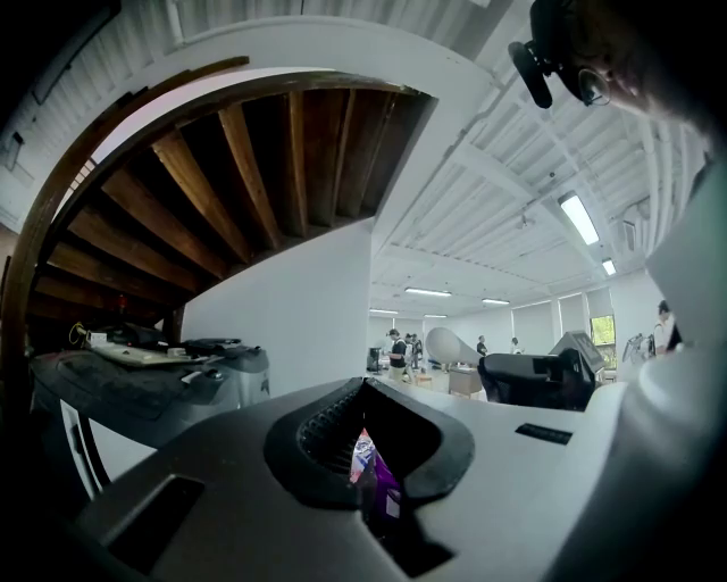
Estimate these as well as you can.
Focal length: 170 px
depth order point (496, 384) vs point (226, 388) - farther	Point (226, 388).
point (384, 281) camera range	3.94 m.
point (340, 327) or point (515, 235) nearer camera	Point (340, 327).
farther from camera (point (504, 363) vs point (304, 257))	Point (304, 257).
